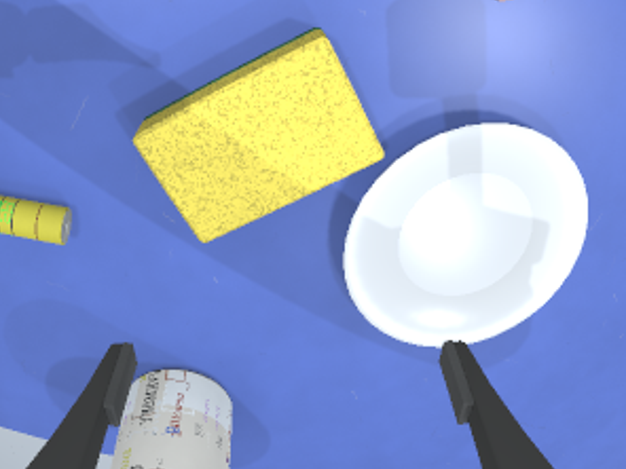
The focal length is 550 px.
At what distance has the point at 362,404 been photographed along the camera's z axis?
389 millimetres

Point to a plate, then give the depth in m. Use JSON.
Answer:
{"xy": [466, 235], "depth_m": 0.314}

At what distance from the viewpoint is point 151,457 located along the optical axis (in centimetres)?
28.7

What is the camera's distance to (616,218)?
325 millimetres

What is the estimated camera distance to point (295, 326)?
343 millimetres

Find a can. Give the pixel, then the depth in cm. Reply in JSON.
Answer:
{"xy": [170, 467], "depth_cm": 28.3}

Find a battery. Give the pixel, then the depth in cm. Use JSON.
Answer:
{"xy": [11, 216], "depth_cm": 26.6}

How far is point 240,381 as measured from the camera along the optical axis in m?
0.37

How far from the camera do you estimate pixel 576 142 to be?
0.29 m

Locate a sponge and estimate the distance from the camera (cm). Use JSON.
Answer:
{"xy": [259, 136], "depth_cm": 24.4}

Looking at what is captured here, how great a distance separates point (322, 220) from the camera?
304 mm

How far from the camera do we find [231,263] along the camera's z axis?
31.4cm
